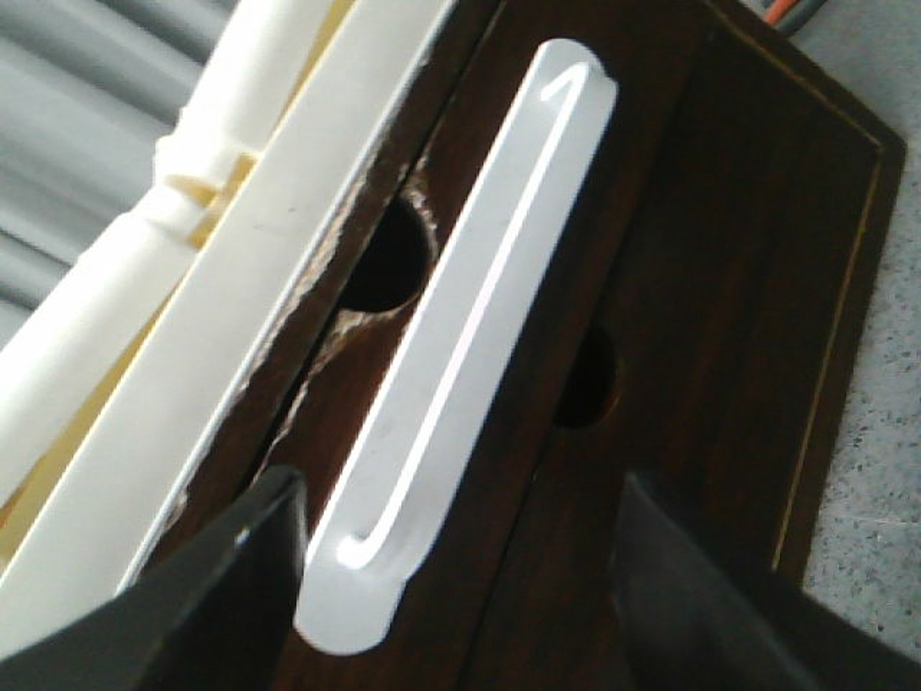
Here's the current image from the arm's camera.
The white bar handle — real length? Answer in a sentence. I'd put the white bar handle at 19.3 cm.
